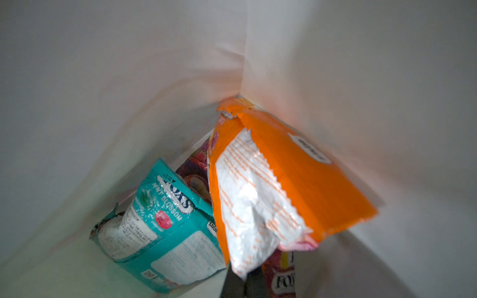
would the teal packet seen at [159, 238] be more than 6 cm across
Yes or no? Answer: Yes
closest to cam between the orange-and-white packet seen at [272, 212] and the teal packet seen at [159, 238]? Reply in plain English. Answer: The orange-and-white packet is nearer.
